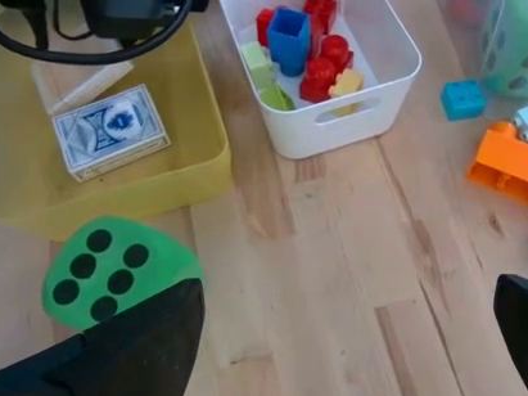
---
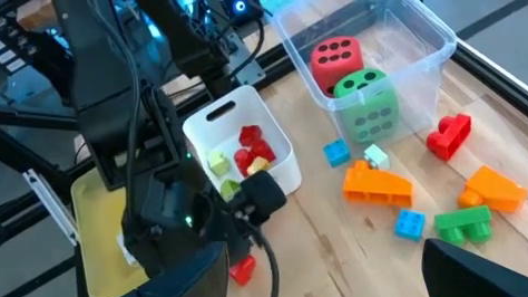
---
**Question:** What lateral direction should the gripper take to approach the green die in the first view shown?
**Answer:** left

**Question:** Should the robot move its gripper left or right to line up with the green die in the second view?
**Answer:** right

